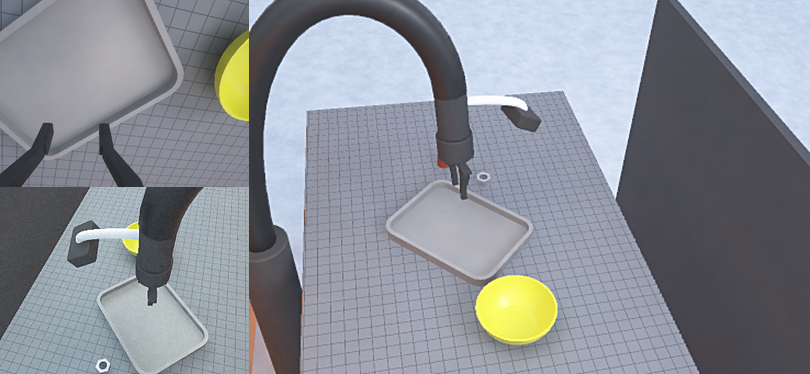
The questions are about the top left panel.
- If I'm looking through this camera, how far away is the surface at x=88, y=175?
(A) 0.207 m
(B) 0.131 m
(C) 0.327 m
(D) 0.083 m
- C
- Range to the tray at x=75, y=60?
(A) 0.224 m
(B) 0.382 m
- A
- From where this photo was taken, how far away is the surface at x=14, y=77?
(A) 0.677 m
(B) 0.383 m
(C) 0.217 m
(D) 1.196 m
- C
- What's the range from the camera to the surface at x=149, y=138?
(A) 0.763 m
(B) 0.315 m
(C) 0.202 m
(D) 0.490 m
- B
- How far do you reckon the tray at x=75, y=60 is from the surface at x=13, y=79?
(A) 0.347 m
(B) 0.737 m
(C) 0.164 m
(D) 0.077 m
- D
